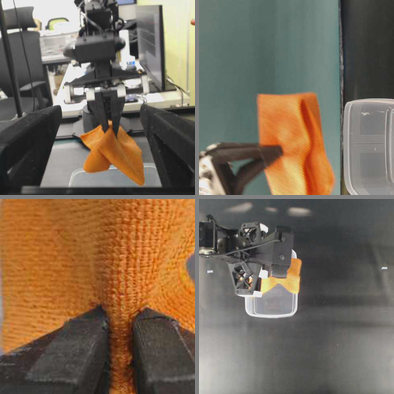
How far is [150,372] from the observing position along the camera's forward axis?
4.02 inches

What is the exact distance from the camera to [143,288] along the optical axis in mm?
138

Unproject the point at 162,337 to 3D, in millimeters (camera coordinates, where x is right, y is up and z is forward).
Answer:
(15, -10, 120)

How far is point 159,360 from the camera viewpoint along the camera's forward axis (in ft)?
0.346

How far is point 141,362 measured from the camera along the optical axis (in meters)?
0.112

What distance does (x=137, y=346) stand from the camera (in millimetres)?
122

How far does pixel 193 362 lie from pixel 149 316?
42 millimetres

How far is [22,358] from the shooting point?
0.107 m

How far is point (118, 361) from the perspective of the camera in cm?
14.2

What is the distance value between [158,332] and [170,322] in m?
0.012

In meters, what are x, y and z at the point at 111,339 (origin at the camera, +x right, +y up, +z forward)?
(0.004, -0.012, 0.140)

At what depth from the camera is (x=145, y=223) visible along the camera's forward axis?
13.4 cm

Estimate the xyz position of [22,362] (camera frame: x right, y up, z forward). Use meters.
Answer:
(-0.015, -0.014, 0.105)

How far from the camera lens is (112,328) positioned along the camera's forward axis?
0.140 meters
